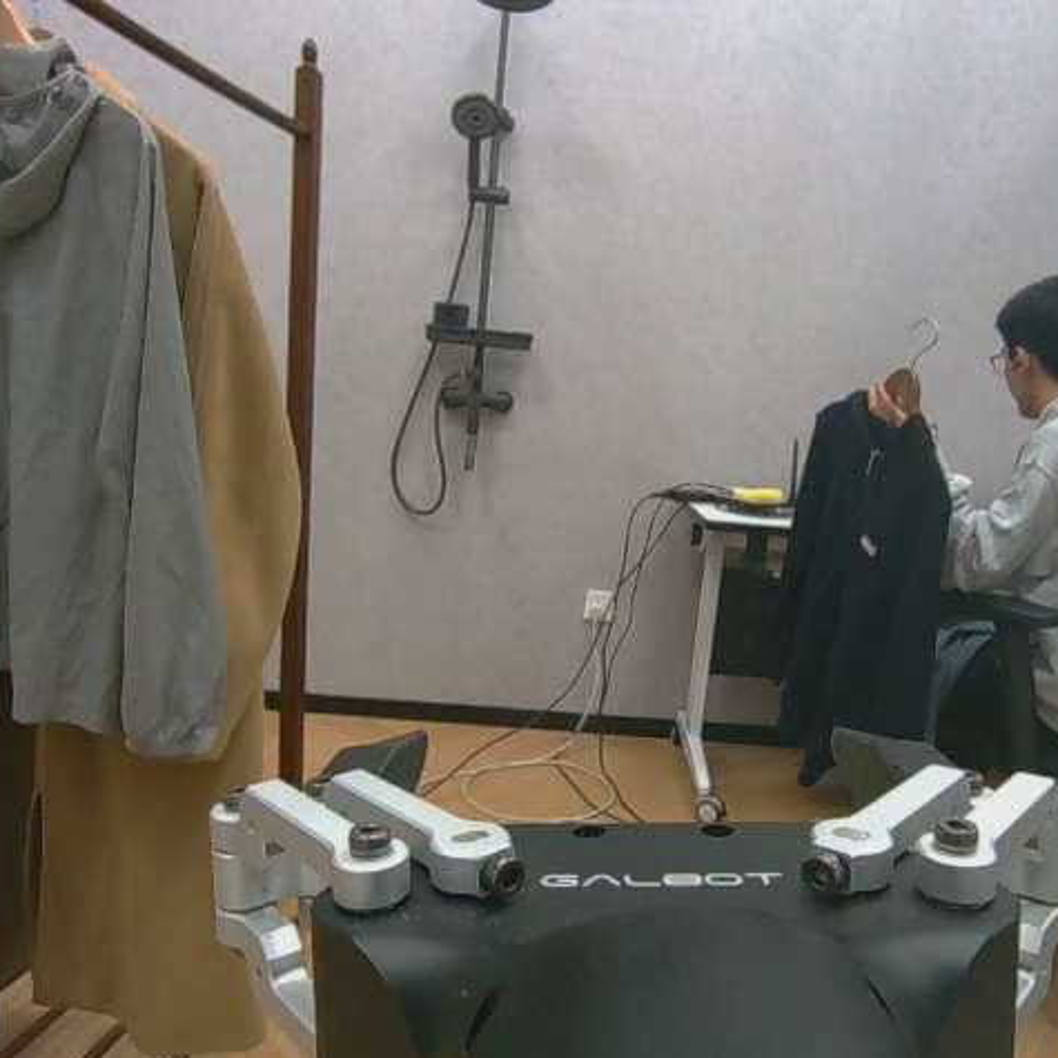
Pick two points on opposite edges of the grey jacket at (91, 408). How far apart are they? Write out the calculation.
Actual size ≈ 68.8 cm
Opposite edges: (71, 55), (110, 731)
Size in pixels = √((110 - 71)² + (731 - 55)²) = 677 px
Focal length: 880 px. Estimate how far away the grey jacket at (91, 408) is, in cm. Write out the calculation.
Depth = focal length × actual size / size in pixels = 880 × 68.8 / 677 = 89.4 cm
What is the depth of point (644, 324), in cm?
239.2
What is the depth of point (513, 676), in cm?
255.6
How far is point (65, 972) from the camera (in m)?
1.068
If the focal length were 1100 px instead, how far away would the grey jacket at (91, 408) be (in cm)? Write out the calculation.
Depth = focal length × actual size / size in pixels = 1100 × 68.8 / 677 = 111.8 cm
